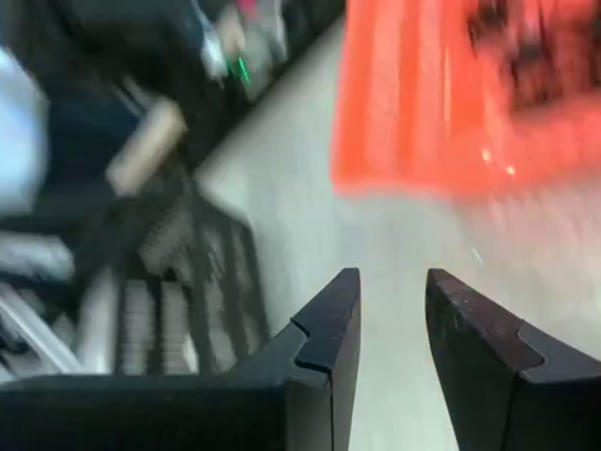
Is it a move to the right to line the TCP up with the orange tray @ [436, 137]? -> yes
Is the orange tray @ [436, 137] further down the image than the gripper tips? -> no
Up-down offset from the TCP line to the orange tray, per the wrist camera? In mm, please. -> 30 mm up
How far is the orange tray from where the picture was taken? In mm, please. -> 174 mm
